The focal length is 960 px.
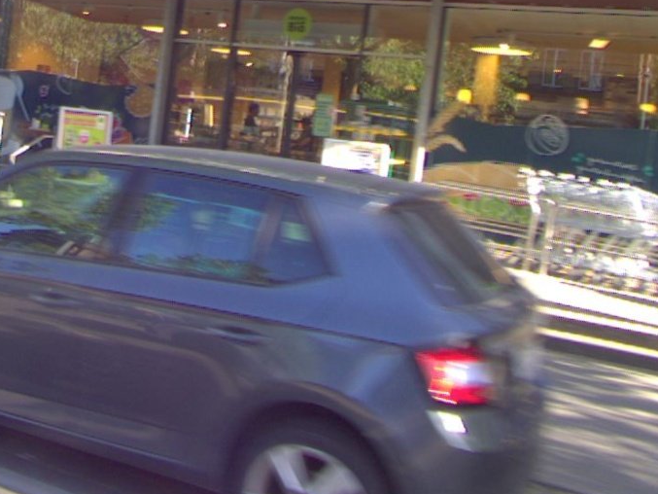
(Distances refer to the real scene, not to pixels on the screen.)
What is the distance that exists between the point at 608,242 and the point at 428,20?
463 centimetres

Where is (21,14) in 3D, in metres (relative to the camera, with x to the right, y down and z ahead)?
(-5.65, -4.14, 16.85)

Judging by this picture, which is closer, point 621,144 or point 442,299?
point 442,299

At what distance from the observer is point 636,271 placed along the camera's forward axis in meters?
11.6

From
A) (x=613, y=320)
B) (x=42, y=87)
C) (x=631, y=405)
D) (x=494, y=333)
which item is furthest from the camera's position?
(x=42, y=87)

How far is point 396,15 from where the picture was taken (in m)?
14.5

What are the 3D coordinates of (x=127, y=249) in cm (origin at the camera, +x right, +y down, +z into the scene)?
(-83, 1, 392)

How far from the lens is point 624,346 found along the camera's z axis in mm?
9436

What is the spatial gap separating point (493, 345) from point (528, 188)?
9.66 meters

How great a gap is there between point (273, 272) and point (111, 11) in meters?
14.3

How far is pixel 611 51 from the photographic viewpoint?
16.0 metres

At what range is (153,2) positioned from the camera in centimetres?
1533

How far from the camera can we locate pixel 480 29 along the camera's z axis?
15.1 meters

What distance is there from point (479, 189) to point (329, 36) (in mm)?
3086

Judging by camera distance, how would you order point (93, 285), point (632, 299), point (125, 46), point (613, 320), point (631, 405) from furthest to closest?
point (125, 46), point (632, 299), point (613, 320), point (631, 405), point (93, 285)

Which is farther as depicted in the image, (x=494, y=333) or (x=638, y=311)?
(x=638, y=311)

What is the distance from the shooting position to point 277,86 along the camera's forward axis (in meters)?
25.7

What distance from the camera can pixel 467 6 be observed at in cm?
1320

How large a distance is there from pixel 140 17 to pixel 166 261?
1471 centimetres

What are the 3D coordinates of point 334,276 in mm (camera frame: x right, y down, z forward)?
(6, 100, 3592)

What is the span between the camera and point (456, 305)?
3.66 meters

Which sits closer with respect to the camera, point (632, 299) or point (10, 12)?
point (632, 299)

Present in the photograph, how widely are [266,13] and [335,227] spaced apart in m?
12.1
